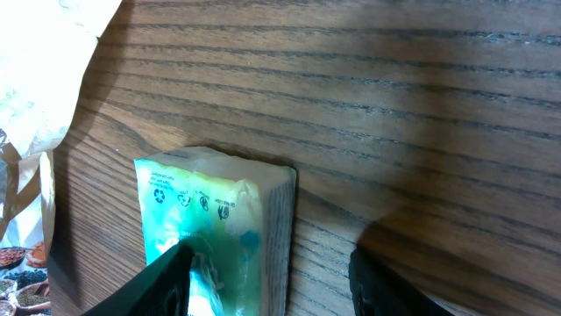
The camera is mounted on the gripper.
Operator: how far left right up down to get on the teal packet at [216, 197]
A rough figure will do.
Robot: Left 2 centimeters, then up 3 centimeters.
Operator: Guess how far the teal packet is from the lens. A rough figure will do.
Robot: Roughly 8 centimeters.
